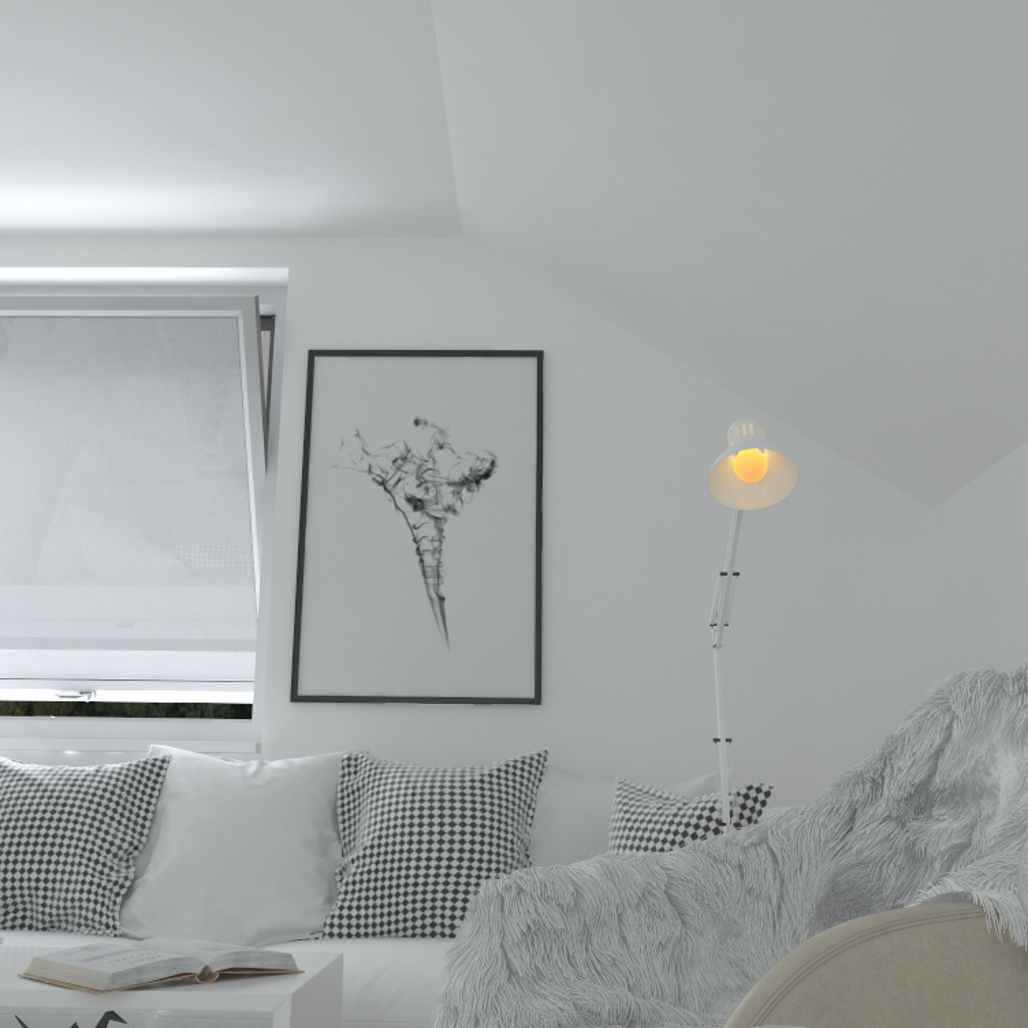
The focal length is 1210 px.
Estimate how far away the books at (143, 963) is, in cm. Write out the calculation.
Endpoints: (24, 977), (291, 954)
Actual span: about 39.9 cm
Span in the image = sqrt((291 - 24)^2 + (977 - 954)^2) = 268 px
Distance from the camera = focal length * actual span / span in the image = 1210 * 39.9 / 268 = 180.1 cm
